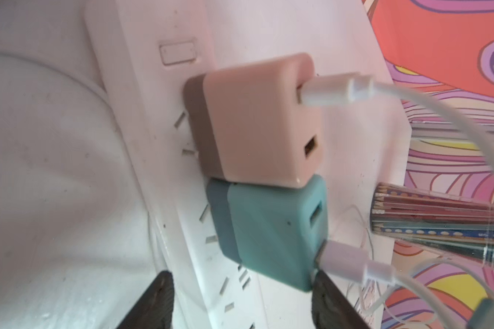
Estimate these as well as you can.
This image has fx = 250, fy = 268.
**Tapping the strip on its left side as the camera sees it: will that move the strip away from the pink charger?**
no

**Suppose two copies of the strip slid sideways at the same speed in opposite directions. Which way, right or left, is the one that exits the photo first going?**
left

